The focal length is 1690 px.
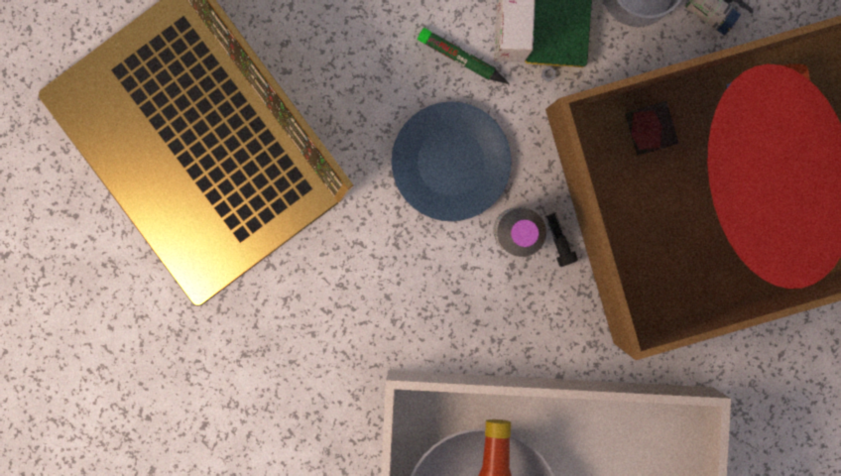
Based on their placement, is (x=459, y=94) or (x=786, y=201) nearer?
(x=786, y=201)

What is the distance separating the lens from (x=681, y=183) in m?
2.066

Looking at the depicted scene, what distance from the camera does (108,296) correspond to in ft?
6.803

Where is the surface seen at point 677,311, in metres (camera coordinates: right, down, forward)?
(0.315, 0.091, 2.069)

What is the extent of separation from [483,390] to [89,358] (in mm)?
495

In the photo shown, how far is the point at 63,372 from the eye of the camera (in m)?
2.076

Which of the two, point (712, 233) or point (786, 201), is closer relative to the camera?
point (786, 201)

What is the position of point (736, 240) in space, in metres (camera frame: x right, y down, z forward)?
(0.335, 0.003, 1.791)

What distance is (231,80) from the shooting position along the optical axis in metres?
2.054

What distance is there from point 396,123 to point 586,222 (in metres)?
0.277

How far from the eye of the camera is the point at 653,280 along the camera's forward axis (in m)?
2.068

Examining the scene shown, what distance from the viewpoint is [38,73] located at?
2068 millimetres

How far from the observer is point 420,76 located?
206.7 centimetres

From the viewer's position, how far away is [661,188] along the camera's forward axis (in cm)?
206.6

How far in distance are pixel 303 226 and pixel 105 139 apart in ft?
0.866

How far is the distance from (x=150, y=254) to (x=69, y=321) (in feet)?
0.424
